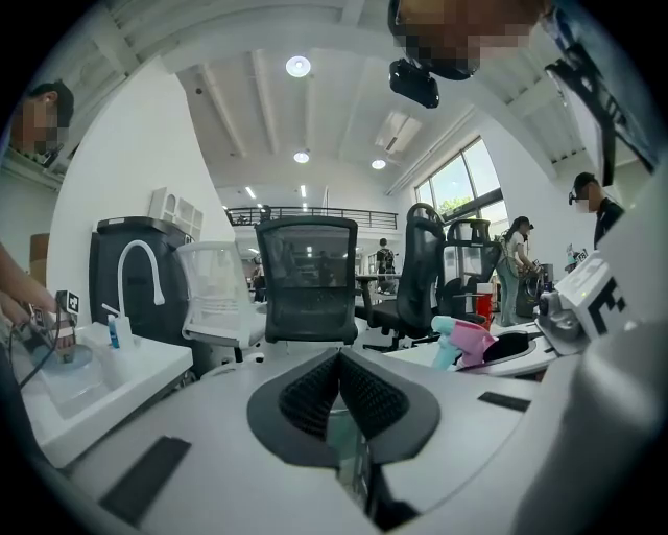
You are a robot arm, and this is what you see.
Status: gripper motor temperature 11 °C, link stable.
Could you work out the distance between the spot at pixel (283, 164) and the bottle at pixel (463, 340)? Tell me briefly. Around 6.75 m.
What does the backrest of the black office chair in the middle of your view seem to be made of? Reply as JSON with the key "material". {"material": "mesh"}
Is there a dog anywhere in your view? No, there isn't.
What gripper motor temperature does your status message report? My status message reports a gripper motor temperature of 11 °C.
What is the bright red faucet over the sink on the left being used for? The faucet over the sink on the left is white, not red.
